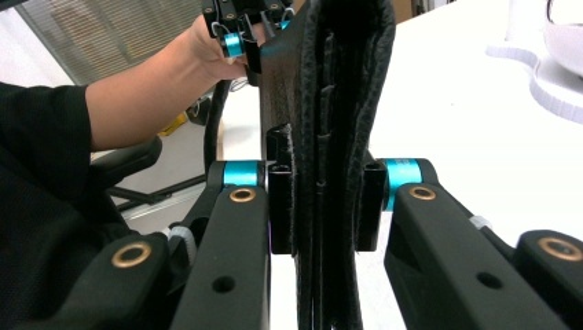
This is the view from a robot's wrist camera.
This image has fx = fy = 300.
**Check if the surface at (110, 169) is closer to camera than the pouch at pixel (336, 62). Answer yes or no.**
No.

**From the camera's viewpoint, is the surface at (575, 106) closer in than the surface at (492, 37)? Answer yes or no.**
Yes.

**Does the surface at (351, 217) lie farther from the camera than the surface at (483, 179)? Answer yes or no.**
No.

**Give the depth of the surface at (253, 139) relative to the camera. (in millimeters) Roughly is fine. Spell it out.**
Three hundred ninety-four millimetres.

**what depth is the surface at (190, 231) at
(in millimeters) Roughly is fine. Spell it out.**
Seventy-four millimetres.

